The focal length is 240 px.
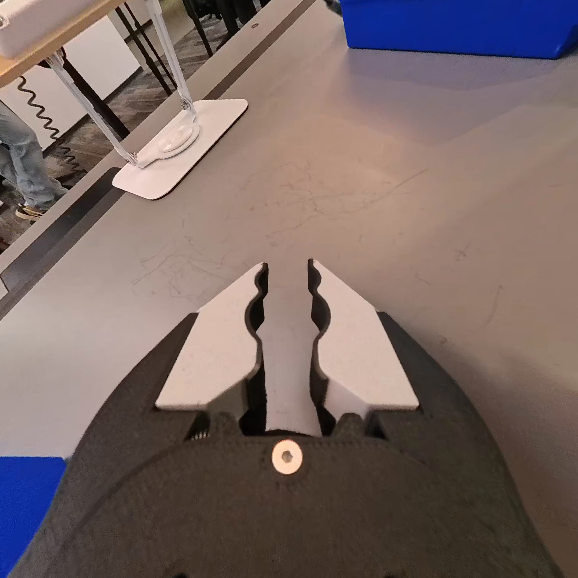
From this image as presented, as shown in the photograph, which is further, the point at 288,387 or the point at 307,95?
the point at 307,95

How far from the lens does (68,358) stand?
0.245 m

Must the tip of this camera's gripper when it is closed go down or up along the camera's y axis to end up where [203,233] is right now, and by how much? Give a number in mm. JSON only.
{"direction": "up", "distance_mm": 46}

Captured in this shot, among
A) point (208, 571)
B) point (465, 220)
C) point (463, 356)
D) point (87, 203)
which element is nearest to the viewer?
point (208, 571)

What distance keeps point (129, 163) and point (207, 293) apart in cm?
31.2

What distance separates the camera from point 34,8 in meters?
0.213

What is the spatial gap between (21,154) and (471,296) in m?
2.519

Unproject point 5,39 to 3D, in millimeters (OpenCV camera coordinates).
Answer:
(-246, -217, 211)

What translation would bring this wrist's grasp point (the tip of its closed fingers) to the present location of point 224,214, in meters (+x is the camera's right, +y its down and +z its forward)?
(-0.073, -0.068, 0.122)

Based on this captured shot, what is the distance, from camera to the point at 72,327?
0.872ft

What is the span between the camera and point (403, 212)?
0.653 feet

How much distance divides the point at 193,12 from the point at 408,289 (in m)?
2.069

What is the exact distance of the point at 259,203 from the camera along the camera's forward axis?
0.867ft

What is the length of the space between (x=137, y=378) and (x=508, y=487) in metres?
0.091

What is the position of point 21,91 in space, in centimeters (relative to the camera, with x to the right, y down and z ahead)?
(-301.5, -222.7, 273.7)

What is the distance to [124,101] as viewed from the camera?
327.4 centimetres

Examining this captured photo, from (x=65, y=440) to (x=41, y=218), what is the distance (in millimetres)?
441

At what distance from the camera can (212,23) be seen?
3.695 metres

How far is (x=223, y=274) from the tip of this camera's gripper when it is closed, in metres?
0.102

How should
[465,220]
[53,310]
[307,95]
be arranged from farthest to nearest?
[307,95], [53,310], [465,220]

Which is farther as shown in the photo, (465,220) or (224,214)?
(224,214)

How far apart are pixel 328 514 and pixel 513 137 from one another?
28.7 centimetres

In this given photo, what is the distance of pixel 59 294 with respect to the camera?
30.5cm

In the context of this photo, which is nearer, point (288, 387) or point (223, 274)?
point (288, 387)

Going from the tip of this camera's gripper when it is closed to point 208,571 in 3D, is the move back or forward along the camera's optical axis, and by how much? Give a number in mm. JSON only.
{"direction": "back", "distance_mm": 115}

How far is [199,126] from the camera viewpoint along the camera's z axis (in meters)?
0.391

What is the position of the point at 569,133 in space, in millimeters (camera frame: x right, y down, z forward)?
(212, -117, 184)
